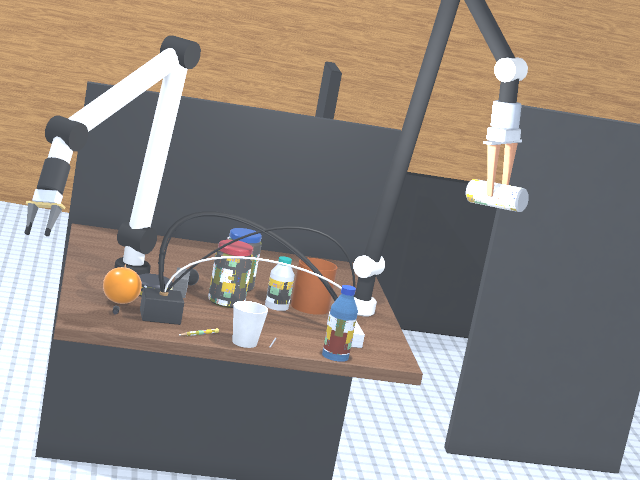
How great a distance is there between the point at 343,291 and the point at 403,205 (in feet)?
7.42

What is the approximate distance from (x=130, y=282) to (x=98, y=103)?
1.299 ft

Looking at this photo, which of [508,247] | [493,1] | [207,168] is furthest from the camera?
[493,1]

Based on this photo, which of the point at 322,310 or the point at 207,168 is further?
the point at 207,168

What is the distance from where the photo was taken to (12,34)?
597.7cm

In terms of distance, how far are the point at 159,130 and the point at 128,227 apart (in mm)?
237

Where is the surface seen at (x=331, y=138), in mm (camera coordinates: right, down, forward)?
(29, -260, 3777)

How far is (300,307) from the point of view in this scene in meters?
3.42

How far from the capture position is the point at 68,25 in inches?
234.87

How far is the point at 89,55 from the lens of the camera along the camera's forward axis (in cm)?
599.9

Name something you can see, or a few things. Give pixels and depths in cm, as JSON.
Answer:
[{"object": "mug", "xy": [313, 288], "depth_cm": 340.0}, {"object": "bottle", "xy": [341, 326], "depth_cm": 312.6}]

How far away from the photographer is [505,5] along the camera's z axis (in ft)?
19.47

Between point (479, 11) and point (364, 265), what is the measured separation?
651mm

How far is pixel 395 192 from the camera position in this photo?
11.108 ft

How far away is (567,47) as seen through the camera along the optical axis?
19.619 feet

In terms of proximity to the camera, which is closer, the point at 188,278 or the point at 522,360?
the point at 188,278

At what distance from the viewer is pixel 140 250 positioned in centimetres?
338.6

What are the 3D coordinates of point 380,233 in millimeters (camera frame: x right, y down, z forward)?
(140, -15, 3418)
